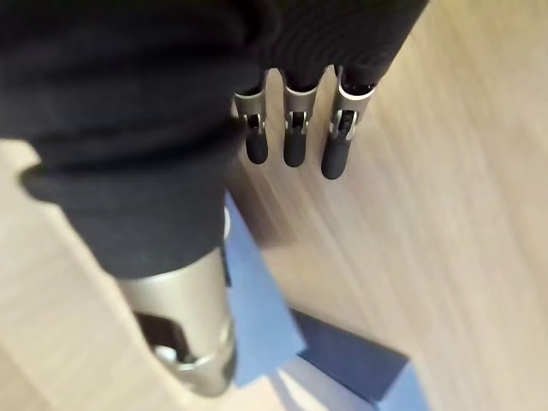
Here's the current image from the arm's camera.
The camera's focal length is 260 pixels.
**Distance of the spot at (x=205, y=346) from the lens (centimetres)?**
Estimated at 7.5 centimeters.

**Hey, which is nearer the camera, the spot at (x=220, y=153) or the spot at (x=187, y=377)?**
The nearer one is the spot at (x=220, y=153).

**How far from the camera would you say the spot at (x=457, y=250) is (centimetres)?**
It's roughly 10.3 centimeters from the lens.

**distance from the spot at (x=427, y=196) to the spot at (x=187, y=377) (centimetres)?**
10.4 centimeters or so.

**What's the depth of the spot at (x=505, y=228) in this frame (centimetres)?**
Depth: 8.7 centimeters.

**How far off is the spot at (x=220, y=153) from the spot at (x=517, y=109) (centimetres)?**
Approximately 7.9 centimeters.

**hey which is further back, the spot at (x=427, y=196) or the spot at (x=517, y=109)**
The spot at (x=427, y=196), I'd say.

